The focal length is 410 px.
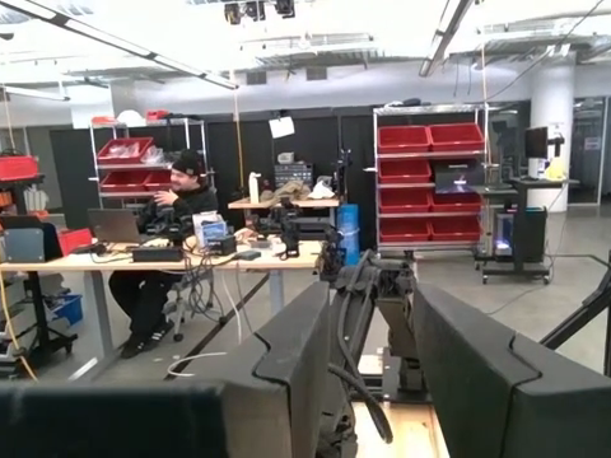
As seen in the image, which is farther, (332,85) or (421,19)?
(332,85)

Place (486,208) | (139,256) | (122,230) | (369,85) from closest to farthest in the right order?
(139,256) < (122,230) < (486,208) < (369,85)

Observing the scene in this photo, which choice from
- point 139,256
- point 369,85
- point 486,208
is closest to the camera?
point 139,256

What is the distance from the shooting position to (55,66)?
5.146m

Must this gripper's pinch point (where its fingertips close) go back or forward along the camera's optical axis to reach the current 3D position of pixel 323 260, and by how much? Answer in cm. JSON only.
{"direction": "forward", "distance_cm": 217.5}

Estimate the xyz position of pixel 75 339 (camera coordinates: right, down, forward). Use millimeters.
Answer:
(-1615, 779, 3010)

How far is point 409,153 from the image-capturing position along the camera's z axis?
14.055 feet

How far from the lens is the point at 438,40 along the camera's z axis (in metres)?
4.333

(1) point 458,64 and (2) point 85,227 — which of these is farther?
(1) point 458,64

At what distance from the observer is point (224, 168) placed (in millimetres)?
4777

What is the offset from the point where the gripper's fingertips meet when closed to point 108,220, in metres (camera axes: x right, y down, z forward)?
(-1.219, -0.071, 2.508)

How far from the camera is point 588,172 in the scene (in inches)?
192.79

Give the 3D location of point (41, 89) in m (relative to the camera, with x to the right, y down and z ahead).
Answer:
(-3.179, -1.686, 5.201)

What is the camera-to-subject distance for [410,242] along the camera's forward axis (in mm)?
4438

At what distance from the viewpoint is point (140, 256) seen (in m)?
2.295

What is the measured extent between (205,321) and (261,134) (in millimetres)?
2306

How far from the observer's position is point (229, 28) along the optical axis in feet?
14.277

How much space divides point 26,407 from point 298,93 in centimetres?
542.6

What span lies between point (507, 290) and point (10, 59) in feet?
19.173

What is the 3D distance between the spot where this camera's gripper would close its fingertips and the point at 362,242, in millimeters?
4511

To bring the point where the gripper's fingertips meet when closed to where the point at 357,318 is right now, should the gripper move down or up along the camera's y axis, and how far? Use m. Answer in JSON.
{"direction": "down", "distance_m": 0.078}

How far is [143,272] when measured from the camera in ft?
9.474

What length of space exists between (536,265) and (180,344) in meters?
3.318

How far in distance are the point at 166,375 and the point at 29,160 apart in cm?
156.3

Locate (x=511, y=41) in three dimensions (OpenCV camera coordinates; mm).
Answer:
(2371, -2165, 4568)

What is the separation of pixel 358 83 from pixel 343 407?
5.135 metres
